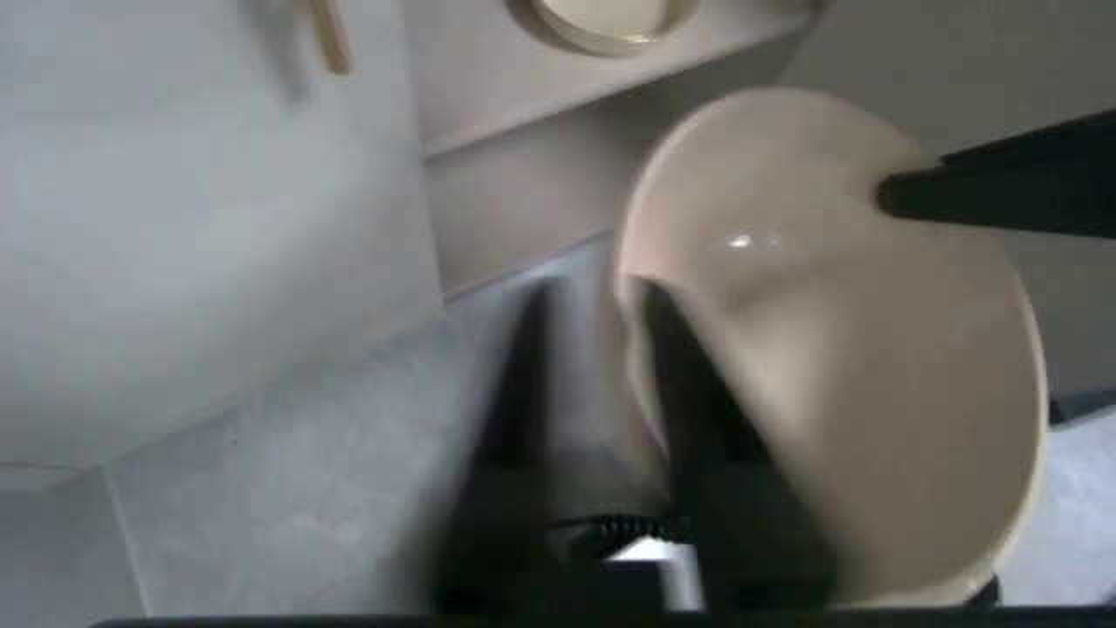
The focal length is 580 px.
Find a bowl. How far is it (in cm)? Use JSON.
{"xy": [858, 307], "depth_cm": 18.1}
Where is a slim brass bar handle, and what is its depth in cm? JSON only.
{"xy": [323, 28], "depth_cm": 23.5}
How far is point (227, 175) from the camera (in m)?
0.304
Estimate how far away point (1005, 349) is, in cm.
15.7
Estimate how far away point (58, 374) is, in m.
0.389
